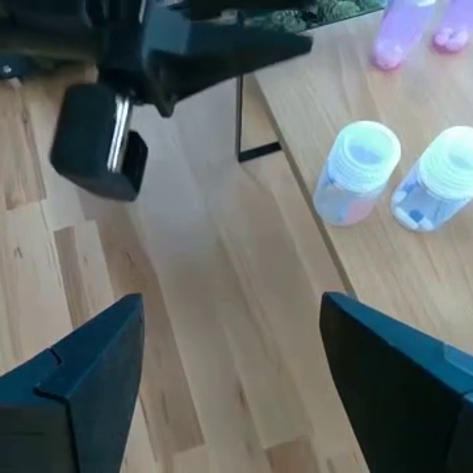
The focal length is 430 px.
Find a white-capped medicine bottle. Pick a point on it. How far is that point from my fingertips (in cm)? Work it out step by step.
Where the fingertips would meet: pixel (240, 310), depth ~ 10.9 cm
White-capped medicine bottle: pixel (364, 155), depth ~ 22.2 cm
Forward = object depth - fingertip depth = 22.2 - 10.9 = 11.3 cm
Right of the fingertips ~ 7.6 cm
Down from the fingertips ~ -6.1 cm
Distance = sqrt(forward**2 + right**2 + down**2) = sqrt(11.3**2 + 7.6**2 + (-6.1)**2) = 14.9 cm
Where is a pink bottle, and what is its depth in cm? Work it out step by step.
Position in the image: (405, 37)
Edge pixels: (381, 23), (420, 39)
Size in pixels = sqrt((420 - 381)**2 + (39 - 23)**2) = 42 px
Actual size ~ 2.9 cm
Distance from the camera = focal length * actual size / size in pixels = 430 * 2.9 / 42 = 29.7 cm
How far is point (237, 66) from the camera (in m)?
0.214
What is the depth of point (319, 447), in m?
0.343
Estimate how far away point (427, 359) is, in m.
0.070
